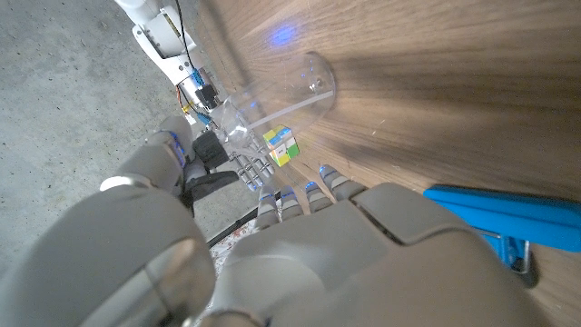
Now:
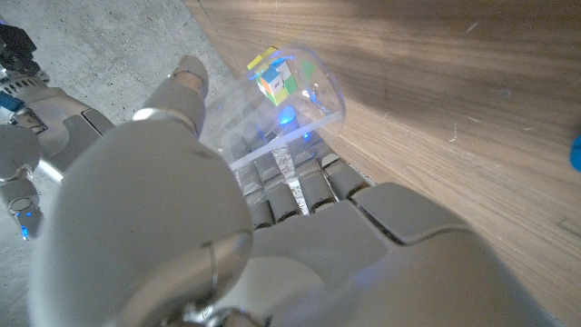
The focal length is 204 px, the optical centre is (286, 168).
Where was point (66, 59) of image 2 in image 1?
[130, 118]
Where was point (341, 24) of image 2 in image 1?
[319, 120]
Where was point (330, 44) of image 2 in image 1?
[315, 130]
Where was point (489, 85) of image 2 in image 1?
[389, 162]
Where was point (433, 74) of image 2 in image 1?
[366, 153]
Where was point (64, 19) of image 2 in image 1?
[138, 92]
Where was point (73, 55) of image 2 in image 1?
[136, 116]
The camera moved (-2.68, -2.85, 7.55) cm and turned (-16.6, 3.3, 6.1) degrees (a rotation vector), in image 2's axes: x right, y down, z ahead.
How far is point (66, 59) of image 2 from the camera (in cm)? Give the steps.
Match in image 1: (130, 118)
Lens distortion: small, but non-square pixels can throw off triangulation
Depth ≈ 58.4 cm
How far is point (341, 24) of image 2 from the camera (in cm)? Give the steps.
Match in image 1: (319, 120)
Lens distortion: small, but non-square pixels can throw off triangulation
Depth ≈ 16.6 cm
